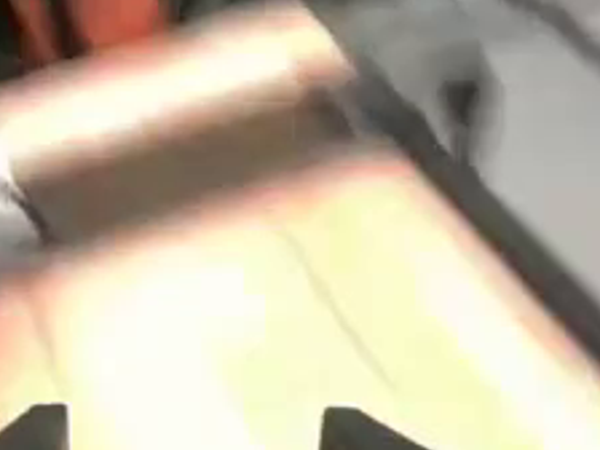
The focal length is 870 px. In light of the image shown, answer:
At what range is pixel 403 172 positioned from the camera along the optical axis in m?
0.661

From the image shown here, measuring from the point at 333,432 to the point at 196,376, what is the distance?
0.440 meters

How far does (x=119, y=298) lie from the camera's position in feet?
1.875

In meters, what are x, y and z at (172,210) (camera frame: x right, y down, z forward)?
(-0.094, -0.011, 0.625)

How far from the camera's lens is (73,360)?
53.5 centimetres

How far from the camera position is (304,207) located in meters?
0.636

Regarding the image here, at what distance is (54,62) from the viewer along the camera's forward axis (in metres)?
1.745

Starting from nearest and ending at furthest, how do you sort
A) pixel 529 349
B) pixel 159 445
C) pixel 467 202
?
pixel 159 445
pixel 529 349
pixel 467 202

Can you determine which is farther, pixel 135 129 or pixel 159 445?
pixel 135 129

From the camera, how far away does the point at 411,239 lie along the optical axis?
617mm

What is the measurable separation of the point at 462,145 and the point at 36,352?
33.7cm

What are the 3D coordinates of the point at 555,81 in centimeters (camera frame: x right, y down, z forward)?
(54.8, -31.4, 210.9)

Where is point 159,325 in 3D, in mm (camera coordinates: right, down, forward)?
(-93, 66, 559)

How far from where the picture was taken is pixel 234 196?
0.640m

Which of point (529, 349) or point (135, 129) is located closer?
point (529, 349)

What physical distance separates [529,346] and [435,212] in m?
0.121

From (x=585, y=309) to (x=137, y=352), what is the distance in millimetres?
274

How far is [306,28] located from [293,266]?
26.0 cm

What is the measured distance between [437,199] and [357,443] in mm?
556

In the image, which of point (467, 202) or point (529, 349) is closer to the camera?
point (529, 349)

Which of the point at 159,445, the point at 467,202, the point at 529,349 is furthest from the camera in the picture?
the point at 467,202

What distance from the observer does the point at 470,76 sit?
0.690 m

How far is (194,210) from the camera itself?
0.630m
